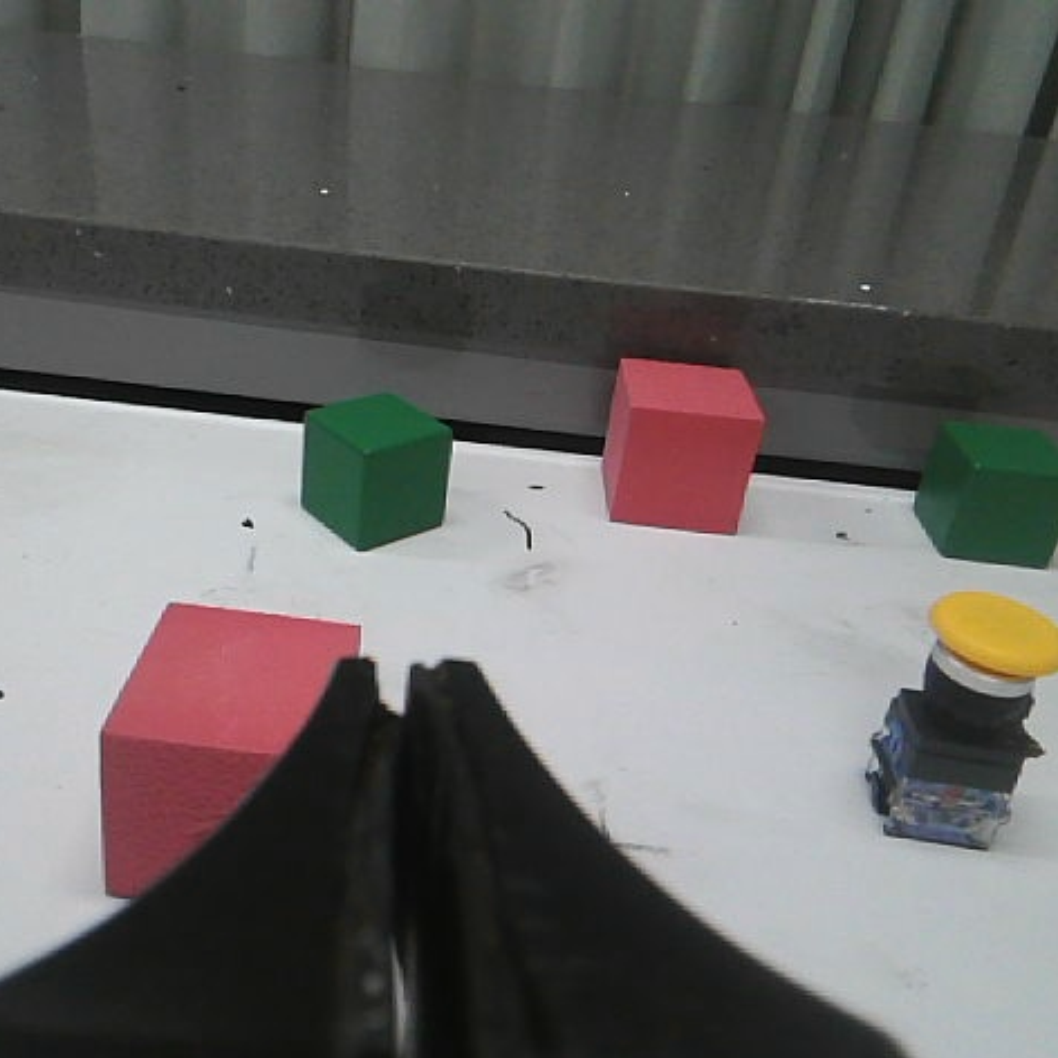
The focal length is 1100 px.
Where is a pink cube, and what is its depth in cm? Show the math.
Location: (218, 740)
Opposite edges: (100, 849), (273, 614)
Size in pixels = sqrt((273 - 100)^2 + (849 - 614)^2) = 292 px
True size ≈ 7.9 cm
Distance = focal length * true size / size in pixels = 1100 * 7.9 / 292 = 29.8 cm
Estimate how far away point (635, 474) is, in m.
0.507
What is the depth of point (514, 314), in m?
0.556
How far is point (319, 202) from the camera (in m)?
0.627
